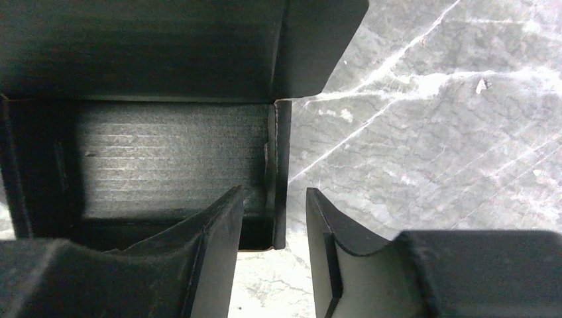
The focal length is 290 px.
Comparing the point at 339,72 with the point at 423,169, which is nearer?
the point at 339,72

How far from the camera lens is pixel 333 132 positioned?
0.17 m

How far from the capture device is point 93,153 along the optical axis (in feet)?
0.52

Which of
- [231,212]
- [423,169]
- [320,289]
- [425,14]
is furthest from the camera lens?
[423,169]

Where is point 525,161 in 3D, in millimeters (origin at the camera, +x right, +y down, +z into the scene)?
(161, 3, 192)

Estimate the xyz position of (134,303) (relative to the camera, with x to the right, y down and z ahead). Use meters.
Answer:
(-0.026, 0.025, 0.049)

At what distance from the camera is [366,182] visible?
183mm

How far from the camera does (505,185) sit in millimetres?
195

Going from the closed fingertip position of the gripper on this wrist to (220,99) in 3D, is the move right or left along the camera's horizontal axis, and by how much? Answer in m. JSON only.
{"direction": "left", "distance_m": 0.029}

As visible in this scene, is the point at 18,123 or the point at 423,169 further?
the point at 423,169

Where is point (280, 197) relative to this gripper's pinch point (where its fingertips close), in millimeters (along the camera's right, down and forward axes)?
(2, 4, 18)

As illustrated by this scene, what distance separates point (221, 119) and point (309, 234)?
82 millimetres

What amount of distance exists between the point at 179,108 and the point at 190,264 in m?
0.11

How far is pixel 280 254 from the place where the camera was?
0.19 metres

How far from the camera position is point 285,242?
0.612 feet

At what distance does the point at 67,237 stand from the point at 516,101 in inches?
11.11

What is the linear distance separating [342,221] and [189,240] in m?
0.05

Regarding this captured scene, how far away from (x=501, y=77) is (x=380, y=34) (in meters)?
0.08

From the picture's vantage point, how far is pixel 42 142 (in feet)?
0.48

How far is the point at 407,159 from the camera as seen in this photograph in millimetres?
182

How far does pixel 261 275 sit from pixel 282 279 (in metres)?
0.01

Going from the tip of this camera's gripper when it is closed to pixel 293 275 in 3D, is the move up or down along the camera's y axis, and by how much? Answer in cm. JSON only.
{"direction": "down", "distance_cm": 6.1}

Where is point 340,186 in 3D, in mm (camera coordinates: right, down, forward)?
(34, 18, 181)

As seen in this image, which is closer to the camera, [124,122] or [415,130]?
[124,122]

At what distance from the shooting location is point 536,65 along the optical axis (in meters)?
0.18

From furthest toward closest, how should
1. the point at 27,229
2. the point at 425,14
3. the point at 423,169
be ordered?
the point at 423,169, the point at 425,14, the point at 27,229

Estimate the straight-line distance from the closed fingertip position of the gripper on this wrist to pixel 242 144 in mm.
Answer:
38
